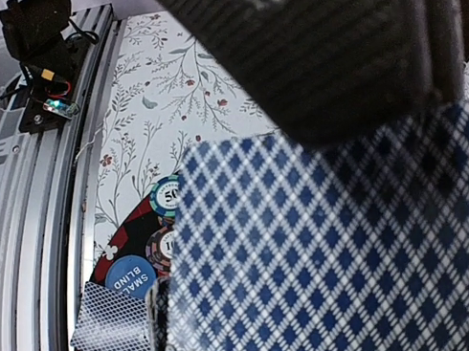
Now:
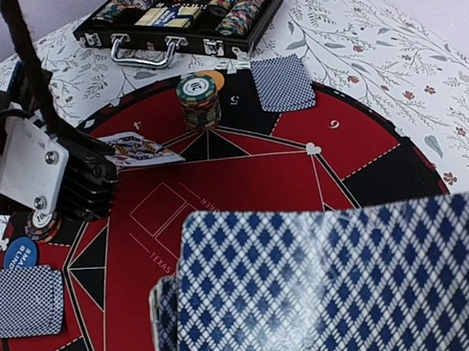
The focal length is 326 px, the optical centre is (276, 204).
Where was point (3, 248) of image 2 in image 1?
[108, 256]
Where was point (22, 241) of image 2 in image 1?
[138, 262]
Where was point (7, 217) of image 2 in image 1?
[119, 218]
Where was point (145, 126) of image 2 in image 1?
hidden
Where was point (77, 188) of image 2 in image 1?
moved
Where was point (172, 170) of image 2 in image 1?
hidden
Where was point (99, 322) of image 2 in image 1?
out of view
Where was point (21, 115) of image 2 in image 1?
moved
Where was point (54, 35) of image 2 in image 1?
hidden
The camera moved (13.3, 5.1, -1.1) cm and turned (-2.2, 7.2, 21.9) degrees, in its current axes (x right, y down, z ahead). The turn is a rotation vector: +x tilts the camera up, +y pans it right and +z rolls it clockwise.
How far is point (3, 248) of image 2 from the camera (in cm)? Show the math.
In image 1: (108, 256)
Lens distortion: too large to triangulate
Depth: about 26.0 cm
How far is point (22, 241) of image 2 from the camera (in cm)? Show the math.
In image 1: (138, 262)
Lens distortion: too large to triangulate
Depth: about 26.2 cm
